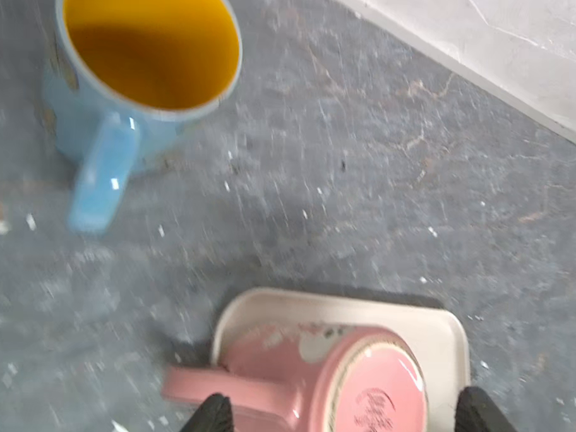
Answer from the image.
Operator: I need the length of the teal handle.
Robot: 2.3 inches
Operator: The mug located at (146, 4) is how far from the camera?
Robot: 9.3 inches
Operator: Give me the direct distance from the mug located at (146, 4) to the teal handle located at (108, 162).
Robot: 3.8 inches
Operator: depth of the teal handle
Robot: 7.5 inches
